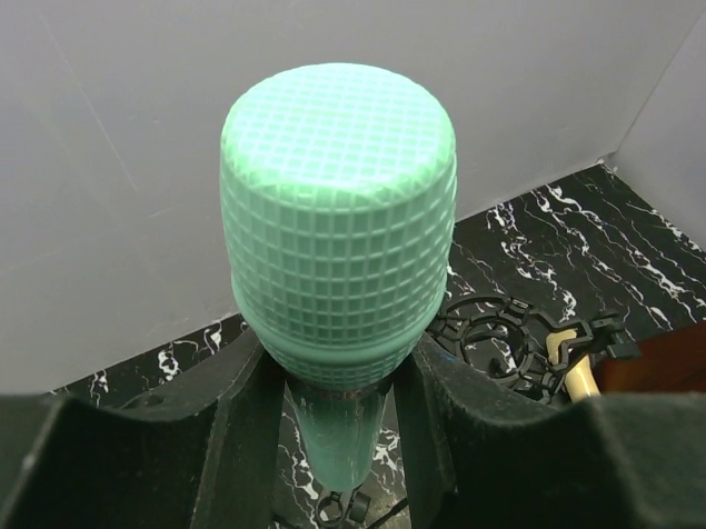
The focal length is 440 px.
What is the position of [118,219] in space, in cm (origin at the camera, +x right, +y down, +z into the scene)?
(-24.9, -4.8, 45.5)

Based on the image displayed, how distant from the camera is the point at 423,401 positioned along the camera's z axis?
0.242 feet

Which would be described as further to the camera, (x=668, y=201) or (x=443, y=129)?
(x=668, y=201)

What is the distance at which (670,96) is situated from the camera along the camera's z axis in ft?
2.29

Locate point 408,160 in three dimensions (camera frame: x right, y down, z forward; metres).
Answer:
(0.008, -0.015, 0.064)

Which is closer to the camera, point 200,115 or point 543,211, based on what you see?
point 200,115

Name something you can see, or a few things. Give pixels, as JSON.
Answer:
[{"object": "small stand clip", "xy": [344, 506]}]

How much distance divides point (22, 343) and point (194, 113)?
0.37m

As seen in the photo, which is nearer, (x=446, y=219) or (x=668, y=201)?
(x=446, y=219)

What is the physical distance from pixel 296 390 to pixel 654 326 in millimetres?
711

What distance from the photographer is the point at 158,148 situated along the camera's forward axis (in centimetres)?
41.7

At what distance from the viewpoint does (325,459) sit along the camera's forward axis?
16.3cm

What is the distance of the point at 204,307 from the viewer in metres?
0.63

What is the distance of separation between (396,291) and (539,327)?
0.27m

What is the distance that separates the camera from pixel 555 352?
304 mm

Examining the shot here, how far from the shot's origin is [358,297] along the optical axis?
73 millimetres

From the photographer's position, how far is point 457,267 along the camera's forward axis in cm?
69.8

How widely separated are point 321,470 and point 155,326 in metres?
0.51
